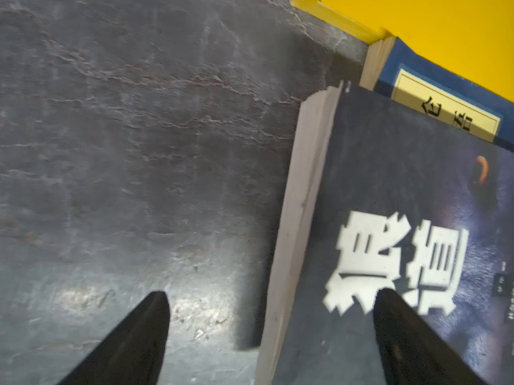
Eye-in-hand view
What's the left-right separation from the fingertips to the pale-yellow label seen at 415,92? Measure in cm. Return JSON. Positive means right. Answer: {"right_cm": 8.8}
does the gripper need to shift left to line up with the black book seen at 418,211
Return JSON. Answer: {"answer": false}
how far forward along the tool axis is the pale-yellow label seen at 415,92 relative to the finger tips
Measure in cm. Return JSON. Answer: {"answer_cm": 9.4}
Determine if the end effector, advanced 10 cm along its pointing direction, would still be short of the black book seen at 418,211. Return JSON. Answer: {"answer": false}
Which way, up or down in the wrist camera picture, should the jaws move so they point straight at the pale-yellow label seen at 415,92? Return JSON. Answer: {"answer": "up"}
